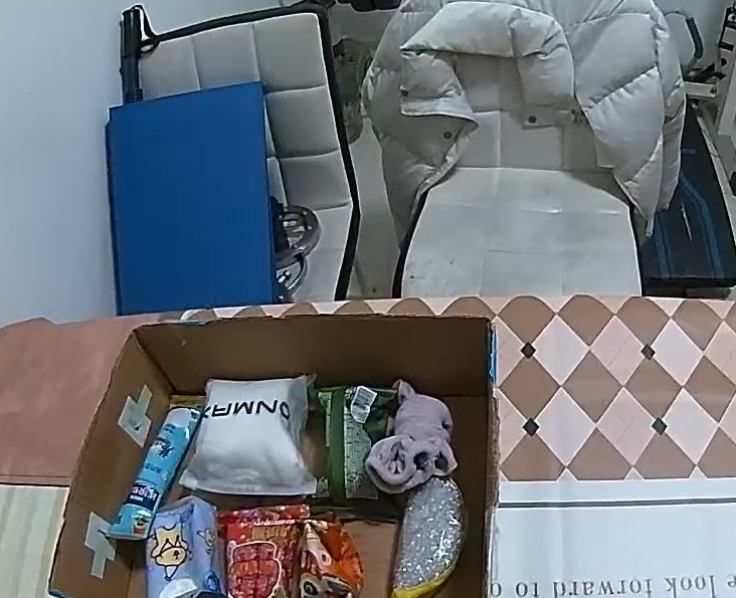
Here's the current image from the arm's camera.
Estimate the distance that separates the point at x=437, y=145 and the point at x=232, y=31. Use cm. No need to be exact. Digits only. 46
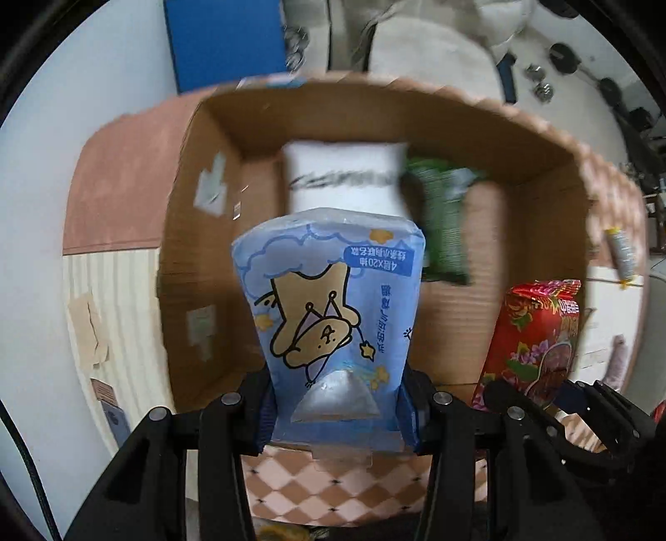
Estimate the distance that separates the point at x=193, y=148 and the point at x=358, y=201. Use cm. No need to be exact. Digits only. 14
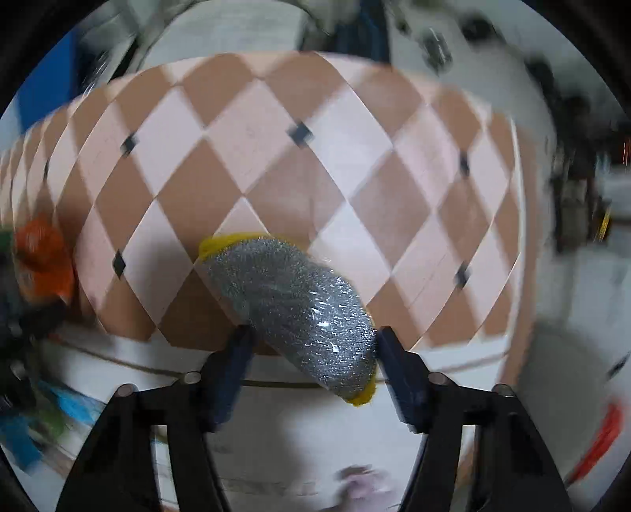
Estimate the distance that separates the point at x=350, y=153 and the point at x=128, y=243. Use cm. No need to be exact. Digits only. 15
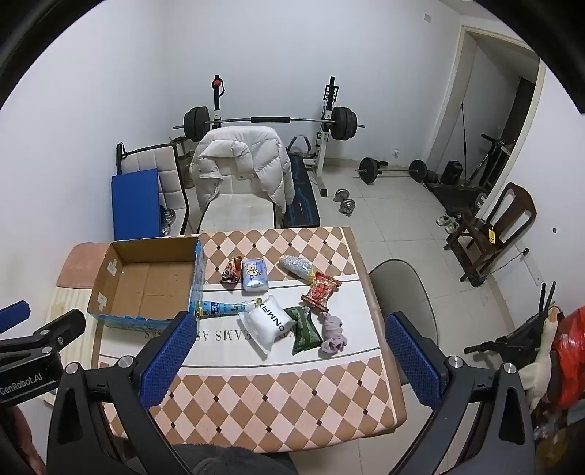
Estimate the distance that separates the point at x=397, y=138 and the point at x=225, y=296. Use cm. No need to be exact. Digits only. 266
